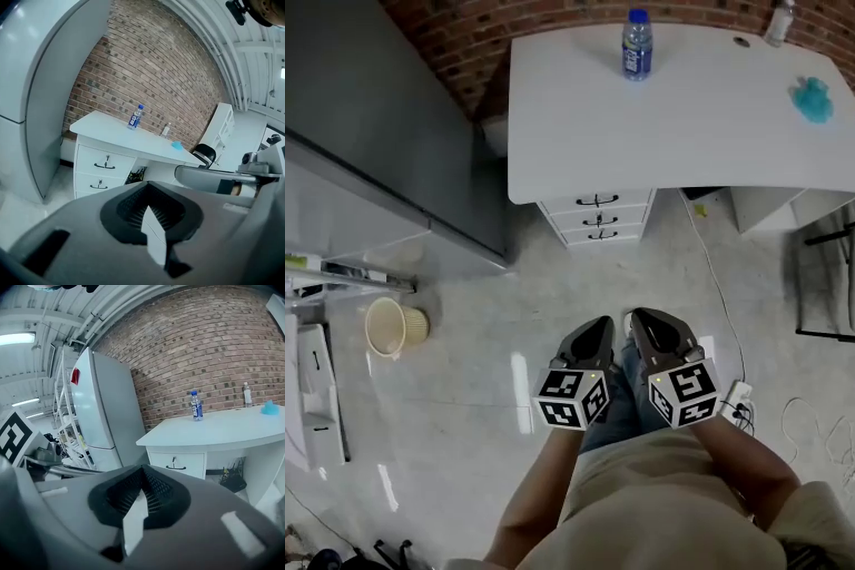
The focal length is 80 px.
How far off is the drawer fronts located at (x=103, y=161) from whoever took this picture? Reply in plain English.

Looks like 16.4 in.

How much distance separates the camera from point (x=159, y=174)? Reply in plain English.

Looks like 37.6 in.

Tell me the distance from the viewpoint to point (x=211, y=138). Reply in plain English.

It's about 51.2 in away.

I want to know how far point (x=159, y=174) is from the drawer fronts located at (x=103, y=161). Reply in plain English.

About 28.8 in.

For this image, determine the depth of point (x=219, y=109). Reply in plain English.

It's roughly 49.3 in from the lens.

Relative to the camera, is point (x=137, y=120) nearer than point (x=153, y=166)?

Yes

